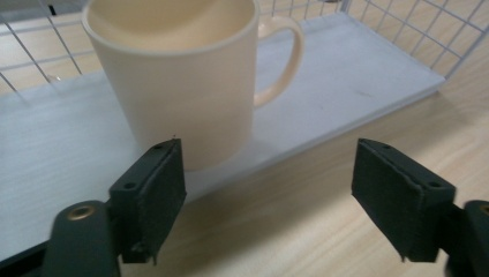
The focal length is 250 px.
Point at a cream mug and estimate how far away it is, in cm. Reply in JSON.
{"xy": [202, 70], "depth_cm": 11.3}
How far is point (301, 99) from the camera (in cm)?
21.7
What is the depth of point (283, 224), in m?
0.166
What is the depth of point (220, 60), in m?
0.114
